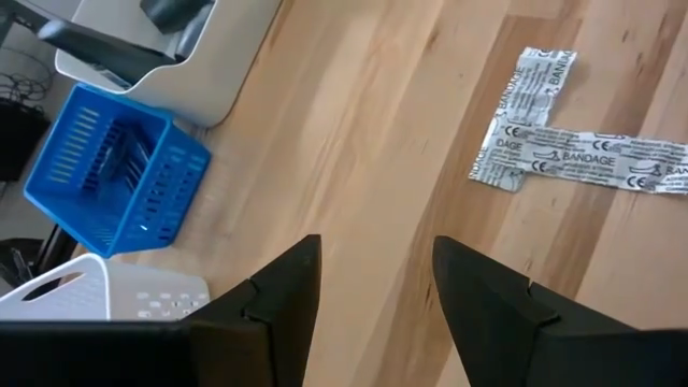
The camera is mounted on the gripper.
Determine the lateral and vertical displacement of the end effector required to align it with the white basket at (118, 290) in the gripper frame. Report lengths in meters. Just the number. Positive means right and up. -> [-0.137, -0.060]
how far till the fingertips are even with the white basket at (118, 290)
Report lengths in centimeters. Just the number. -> 6.5
